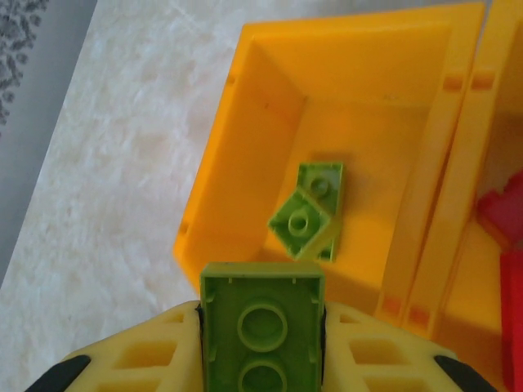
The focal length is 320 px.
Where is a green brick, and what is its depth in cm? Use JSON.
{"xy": [262, 306], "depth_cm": 7.8}
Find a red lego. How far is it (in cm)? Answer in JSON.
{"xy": [500, 211], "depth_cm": 14.4}
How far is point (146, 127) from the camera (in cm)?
34.6
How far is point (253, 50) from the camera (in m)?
0.18
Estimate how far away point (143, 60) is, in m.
0.37
